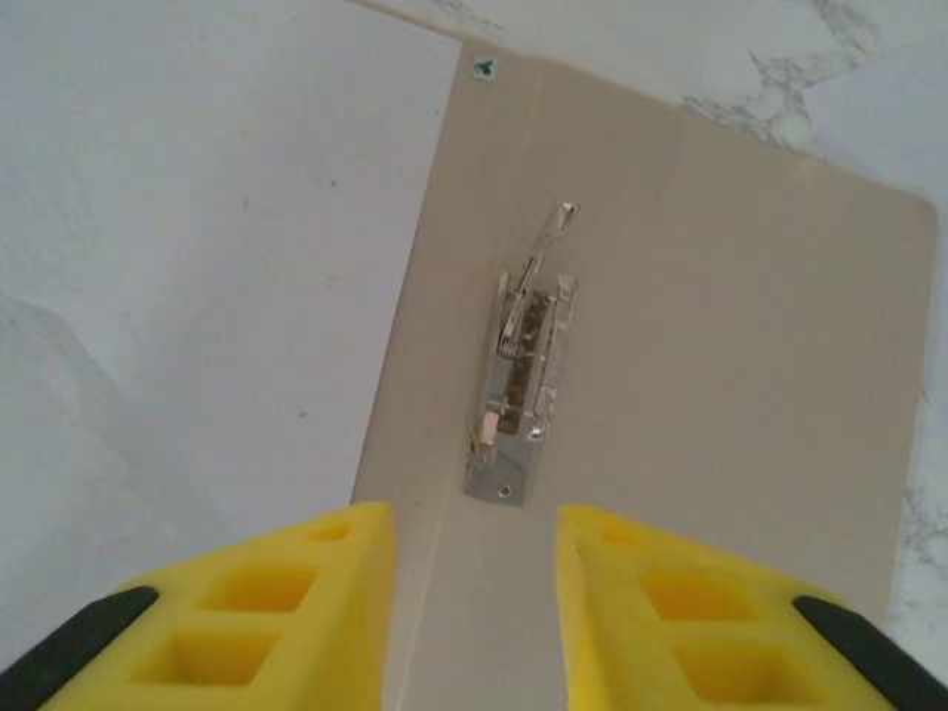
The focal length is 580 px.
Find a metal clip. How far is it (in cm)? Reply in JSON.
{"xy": [531, 319], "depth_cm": 25.3}
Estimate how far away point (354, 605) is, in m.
0.070
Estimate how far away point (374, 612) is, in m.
0.083
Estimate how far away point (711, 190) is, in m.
0.287
